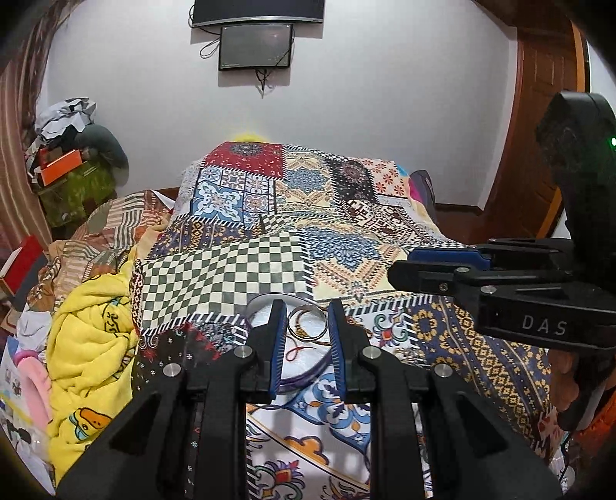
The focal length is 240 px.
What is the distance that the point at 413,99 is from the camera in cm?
122.5

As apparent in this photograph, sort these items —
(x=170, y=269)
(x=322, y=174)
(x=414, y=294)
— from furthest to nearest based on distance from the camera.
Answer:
(x=322, y=174)
(x=170, y=269)
(x=414, y=294)

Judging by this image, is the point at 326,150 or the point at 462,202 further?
the point at 462,202

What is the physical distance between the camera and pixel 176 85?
0.962m

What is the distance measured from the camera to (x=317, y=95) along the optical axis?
3.848 feet

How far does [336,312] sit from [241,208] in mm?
495

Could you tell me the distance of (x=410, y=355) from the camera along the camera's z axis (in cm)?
23.4

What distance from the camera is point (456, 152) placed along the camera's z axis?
1496 millimetres

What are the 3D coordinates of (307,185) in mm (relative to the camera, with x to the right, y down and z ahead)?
(-5, -176, 658)

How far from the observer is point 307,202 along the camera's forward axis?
1.981ft

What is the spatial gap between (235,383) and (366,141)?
1.571m

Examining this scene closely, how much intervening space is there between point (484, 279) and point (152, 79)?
5.338 ft

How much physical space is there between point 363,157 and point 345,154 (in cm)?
13.2

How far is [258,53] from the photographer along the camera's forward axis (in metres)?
0.909

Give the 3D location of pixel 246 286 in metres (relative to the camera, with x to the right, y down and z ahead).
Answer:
(-0.074, 0.045, 0.272)

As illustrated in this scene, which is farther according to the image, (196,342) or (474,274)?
(196,342)

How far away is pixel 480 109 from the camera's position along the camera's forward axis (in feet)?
4.130
